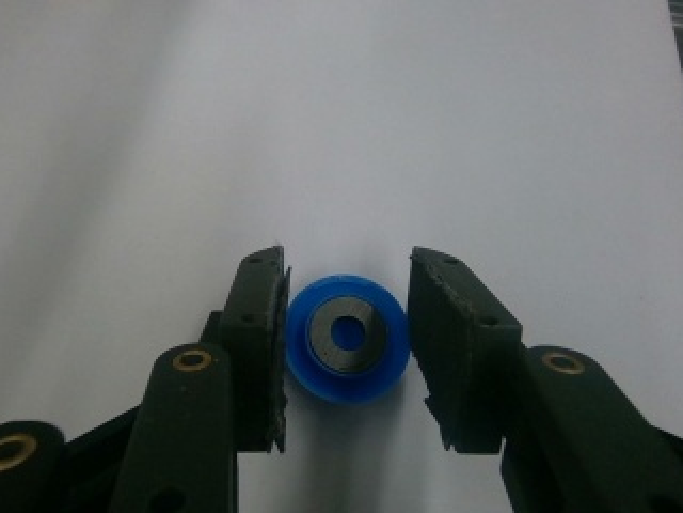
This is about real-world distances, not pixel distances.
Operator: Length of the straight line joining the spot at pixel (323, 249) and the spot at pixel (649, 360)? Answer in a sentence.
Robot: It comes to 9 cm.
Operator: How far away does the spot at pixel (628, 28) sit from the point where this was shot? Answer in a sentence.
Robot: The depth is 18 cm.
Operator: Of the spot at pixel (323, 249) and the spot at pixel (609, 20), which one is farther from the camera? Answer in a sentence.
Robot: The spot at pixel (609, 20) is deeper.
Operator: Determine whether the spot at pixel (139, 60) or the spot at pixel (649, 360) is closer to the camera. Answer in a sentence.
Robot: The spot at pixel (649, 360) is closest.
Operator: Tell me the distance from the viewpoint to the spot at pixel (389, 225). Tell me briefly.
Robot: Looks like 13 cm.
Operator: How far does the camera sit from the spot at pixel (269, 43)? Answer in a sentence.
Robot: I'd estimate 16 cm.
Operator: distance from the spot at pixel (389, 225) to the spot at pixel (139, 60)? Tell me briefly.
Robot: Roughly 10 cm.
